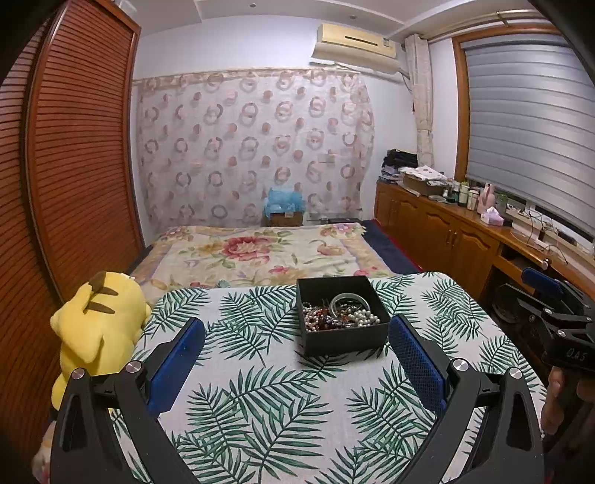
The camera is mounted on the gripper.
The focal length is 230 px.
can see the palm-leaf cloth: Yes
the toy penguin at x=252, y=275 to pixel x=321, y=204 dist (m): Can't see any toy penguin
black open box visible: Yes
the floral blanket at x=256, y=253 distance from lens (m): 1.21
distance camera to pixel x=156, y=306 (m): 0.39
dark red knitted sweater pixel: No dark red knitted sweater in view
